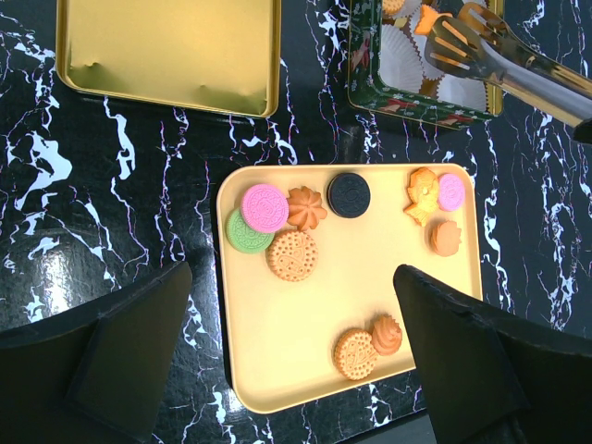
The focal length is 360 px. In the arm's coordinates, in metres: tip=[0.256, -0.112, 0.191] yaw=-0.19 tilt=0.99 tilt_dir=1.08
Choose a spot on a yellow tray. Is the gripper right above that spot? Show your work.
Yellow tray: pixel (287, 326)
Spot straight below the gripper: (209, 257)
Error right in the picture: about 0.073 m
Error up in the picture: about -0.064 m
Picture right, in the arm's axes = (cos(yaw), sin(yaw)) = (cos(-0.19), sin(-0.19)) = (0.982, -0.189)
Picture up, in the arm's axes = (-sin(yaw), cos(yaw)) = (0.189, 0.982)
Move = error right * picture right + error up * picture up = 0.073 * (0.982, -0.189) + (-0.064) * (0.189, 0.982) = (0.060, -0.077) m
Target = tip + move = (0.256, -0.112) + (0.060, -0.077) = (0.316, -0.189) m
Length of the move = sqrt(0.060^2 + (-0.077)^2) = 0.098 m
Lined up (within 0.02 m)? 0.098 >= 0.02, so no
